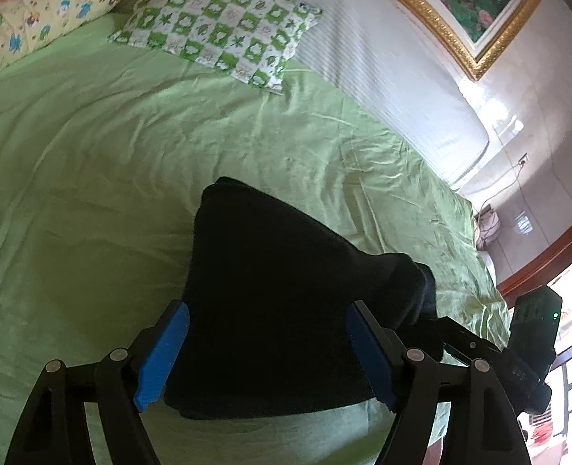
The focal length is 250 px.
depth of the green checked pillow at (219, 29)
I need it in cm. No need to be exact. 33 cm.
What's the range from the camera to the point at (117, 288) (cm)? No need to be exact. 14 cm.
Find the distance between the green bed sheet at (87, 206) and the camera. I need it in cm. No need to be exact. 16 cm.
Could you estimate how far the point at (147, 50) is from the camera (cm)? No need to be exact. 31 cm.
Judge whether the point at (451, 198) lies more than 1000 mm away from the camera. No.
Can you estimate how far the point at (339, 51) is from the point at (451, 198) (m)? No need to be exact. 0.59 m.
